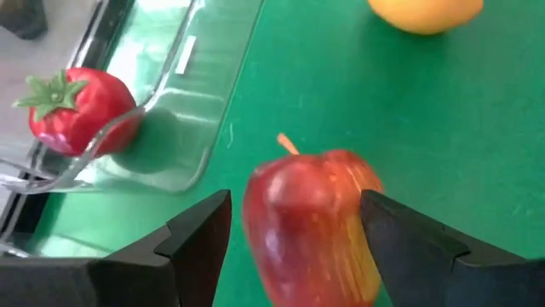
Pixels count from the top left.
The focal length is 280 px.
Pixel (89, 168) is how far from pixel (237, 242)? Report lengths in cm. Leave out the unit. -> 15.5
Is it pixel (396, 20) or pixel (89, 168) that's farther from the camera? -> pixel (89, 168)
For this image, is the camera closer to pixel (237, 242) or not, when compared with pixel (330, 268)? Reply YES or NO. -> NO
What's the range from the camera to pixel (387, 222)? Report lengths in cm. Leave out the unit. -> 8.5
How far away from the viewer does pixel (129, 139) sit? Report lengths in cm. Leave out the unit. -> 22.9
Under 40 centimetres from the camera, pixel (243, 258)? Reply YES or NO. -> YES
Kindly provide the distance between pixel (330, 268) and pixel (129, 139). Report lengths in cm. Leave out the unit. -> 19.4
